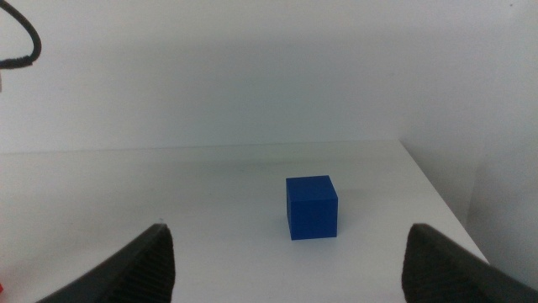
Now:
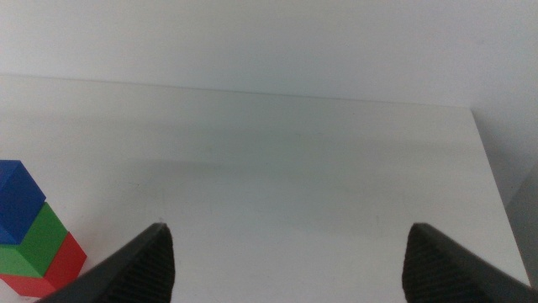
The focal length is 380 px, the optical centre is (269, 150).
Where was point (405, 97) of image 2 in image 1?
[338, 135]
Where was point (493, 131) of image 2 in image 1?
[423, 162]
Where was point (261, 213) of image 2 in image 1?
[204, 230]
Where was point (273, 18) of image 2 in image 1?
[208, 69]
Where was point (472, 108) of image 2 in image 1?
[400, 139]
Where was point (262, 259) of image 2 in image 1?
[205, 268]
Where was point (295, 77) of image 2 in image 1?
[234, 125]
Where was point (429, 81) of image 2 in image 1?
[355, 117]
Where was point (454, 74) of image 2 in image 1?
[375, 108]
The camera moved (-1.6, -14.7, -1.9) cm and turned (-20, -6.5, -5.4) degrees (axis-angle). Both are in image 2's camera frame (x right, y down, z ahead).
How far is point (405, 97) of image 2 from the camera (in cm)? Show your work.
In image 1: (338, 135)
Lens distortion: small
Corrected for the turn = (338, 135) rotated by (20, 6.5, 5.4) degrees = (399, 2)
Disparity in y = 2 - 97 = -95 px
Pixels from centre = 2 - 150 = -148 px
Depth = (focal length × move down - pixels from centre × move ahead) / disparity = (380 × (-14.7) - (-148) × (-1.9)) / (-95) = (-5586 - 281.2) / (-95) = -5867.2 / (-95) = 61.8 cm
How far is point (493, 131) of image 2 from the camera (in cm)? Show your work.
In image 1: (423, 162)
Lens distortion: small
Corrected for the turn = (423, 162) rotated by (20, 6.5, 5.4) degrees = (489, 41)
Disparity in y = 41 - 131 = -90 px
Pixels from centre = 41 - 150 = -109 px
Depth = (focal length × move down - pixels from centre × move ahead) / disparity = (380 × (-14.7) - (-109) × (-1.9)) / (-90) = (-5586 - 207.1) / (-90) = -5793.1 / (-90) = 64.4 cm
